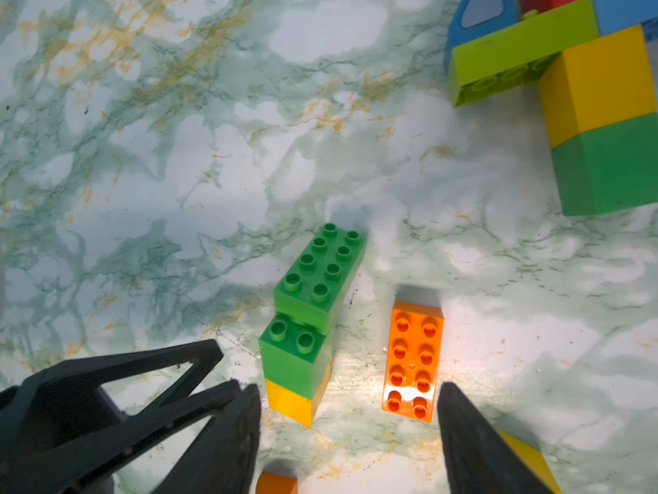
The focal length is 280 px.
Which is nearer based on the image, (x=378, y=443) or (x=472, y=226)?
(x=472, y=226)

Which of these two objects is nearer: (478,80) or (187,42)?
(478,80)

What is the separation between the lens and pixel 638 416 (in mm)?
153

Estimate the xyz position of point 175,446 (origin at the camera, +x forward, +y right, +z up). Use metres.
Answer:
(0.259, -0.137, -0.166)

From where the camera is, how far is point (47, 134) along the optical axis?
278mm

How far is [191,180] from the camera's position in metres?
0.233

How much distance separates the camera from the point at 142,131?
244 millimetres

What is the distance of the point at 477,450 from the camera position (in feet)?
0.226

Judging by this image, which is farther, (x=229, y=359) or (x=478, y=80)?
(x=229, y=359)

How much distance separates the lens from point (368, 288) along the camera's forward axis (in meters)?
0.196

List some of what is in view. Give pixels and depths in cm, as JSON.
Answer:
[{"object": "orange oblong brick", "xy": [413, 363], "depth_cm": 17.0}]

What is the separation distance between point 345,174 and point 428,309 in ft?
0.337

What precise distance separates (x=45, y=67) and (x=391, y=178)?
343mm

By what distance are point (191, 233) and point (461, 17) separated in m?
0.231

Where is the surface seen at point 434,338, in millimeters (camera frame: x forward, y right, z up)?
(163, 64, -51)

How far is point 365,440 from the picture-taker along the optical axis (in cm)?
20.5

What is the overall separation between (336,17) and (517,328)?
0.228 metres

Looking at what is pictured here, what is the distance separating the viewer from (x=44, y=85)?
0.903ft
